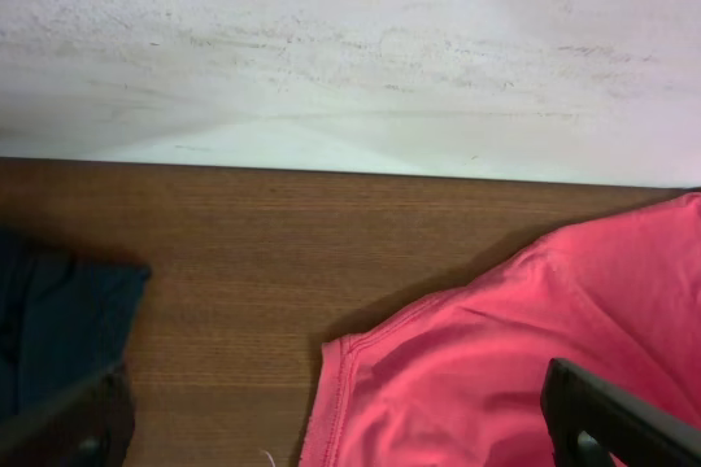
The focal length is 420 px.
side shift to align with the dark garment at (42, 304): Left 16 centimeters.
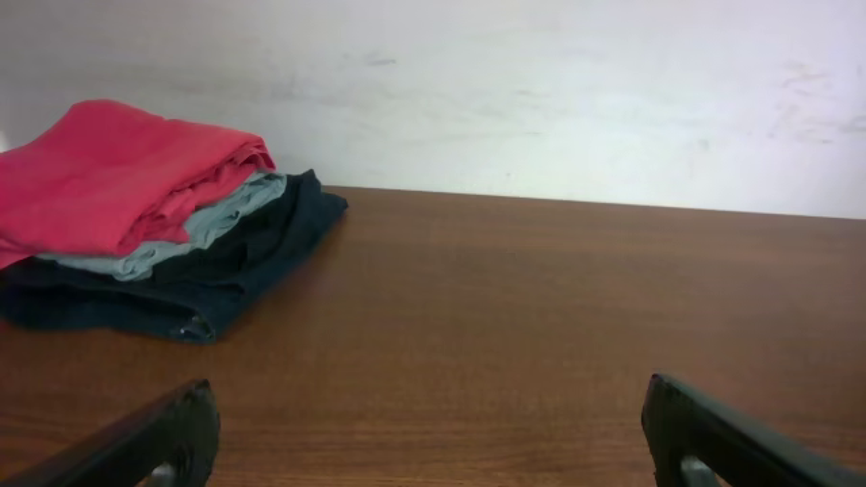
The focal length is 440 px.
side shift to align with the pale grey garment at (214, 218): Left 20 centimeters.
